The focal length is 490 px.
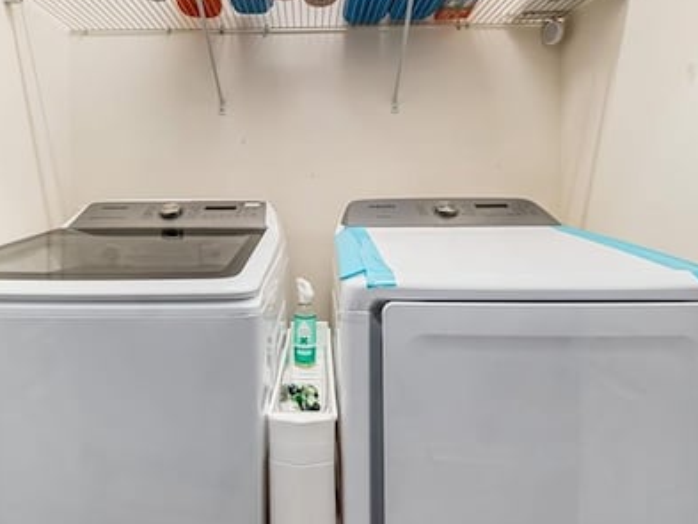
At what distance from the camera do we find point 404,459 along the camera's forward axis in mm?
823

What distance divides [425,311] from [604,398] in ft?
1.01

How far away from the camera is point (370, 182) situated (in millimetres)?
1855

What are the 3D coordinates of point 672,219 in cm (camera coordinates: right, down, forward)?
(77, -11, 126)

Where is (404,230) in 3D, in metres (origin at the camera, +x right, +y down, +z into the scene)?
(0.15, -0.10, 1.46)

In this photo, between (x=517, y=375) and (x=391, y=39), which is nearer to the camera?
(x=517, y=375)

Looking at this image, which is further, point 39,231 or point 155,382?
point 39,231

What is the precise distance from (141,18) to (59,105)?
43cm

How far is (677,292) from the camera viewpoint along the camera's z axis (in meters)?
0.82

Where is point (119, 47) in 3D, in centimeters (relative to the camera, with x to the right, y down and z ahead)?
(-86, -80, 172)

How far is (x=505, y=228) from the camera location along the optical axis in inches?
60.2

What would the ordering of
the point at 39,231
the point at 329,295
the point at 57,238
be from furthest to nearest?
the point at 329,295
the point at 39,231
the point at 57,238

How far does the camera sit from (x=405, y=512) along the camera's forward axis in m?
0.83

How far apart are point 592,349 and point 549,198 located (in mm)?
1212

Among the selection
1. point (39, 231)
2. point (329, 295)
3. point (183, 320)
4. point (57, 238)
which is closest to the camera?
point (183, 320)

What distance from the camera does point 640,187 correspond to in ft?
4.57

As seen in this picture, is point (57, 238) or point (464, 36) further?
point (464, 36)

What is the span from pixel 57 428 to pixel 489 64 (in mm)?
1752

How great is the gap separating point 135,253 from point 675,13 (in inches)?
54.4

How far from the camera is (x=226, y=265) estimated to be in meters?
0.93

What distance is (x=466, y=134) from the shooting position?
1856 mm

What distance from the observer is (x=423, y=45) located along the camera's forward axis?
5.91ft

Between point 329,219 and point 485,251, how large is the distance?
85 cm
